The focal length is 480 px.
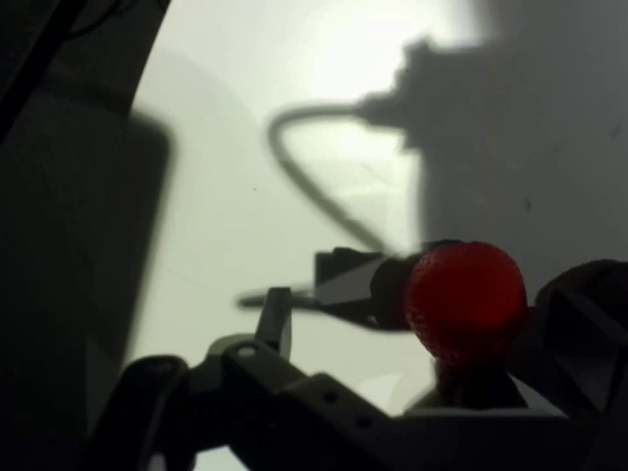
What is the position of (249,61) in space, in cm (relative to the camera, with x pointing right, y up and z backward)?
(-2.6, 7.1, -19.8)

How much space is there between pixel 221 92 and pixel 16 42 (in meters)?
0.094

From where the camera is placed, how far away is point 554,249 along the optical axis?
0.190m

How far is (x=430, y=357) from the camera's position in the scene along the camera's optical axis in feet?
0.713

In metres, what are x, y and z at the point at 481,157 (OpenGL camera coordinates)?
(0.066, 0.031, -0.187)

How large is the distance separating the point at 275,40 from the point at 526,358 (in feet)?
0.559

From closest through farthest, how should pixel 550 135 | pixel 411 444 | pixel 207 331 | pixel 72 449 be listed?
pixel 411 444 → pixel 550 135 → pixel 207 331 → pixel 72 449

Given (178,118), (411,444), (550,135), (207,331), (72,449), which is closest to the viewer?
(411,444)

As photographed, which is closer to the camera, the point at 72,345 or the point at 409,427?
the point at 409,427

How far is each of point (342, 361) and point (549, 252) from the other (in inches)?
4.13

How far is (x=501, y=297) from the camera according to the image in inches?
6.45

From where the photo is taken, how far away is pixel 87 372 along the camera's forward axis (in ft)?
0.888

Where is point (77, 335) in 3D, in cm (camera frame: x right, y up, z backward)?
(-12.8, -5.5, -26.4)

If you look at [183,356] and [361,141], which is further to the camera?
[183,356]

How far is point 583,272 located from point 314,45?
14.1 cm

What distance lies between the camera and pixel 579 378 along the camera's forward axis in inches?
5.38

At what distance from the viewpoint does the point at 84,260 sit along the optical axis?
0.815 feet

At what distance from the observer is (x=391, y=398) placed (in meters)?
0.229

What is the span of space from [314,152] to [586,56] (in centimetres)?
10.6

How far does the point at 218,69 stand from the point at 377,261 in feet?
0.347

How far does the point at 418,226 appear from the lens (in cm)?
20.1

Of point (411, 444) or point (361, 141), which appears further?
point (361, 141)

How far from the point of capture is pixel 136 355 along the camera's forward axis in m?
0.259
